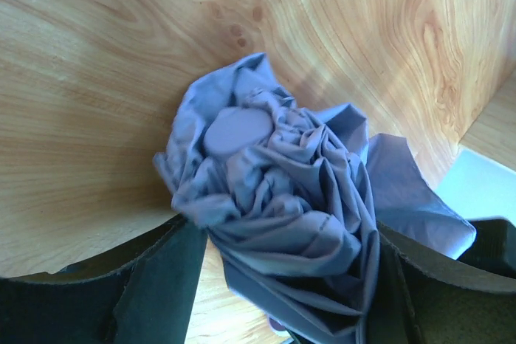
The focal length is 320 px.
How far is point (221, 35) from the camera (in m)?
0.108
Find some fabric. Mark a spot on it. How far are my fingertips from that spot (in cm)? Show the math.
Where the fingertips would meet: pixel (273, 207), depth ≈ 14.9 cm
Fabric: pixel (289, 196), depth ≈ 10.1 cm
Ahead = object depth - fingertip depth = 10.1 - 14.9 = -4.8 cm
Right of the fingertips ≈ 0.5 cm
Down from the fingertips ≈ -0.9 cm
Total distance = sqrt(ahead^2 + right^2 + down^2) = sqrt((-4.8)^2 + 0.5^2 + (-0.9)^2) = 4.9 cm
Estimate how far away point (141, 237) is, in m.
0.099
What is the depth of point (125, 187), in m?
0.113
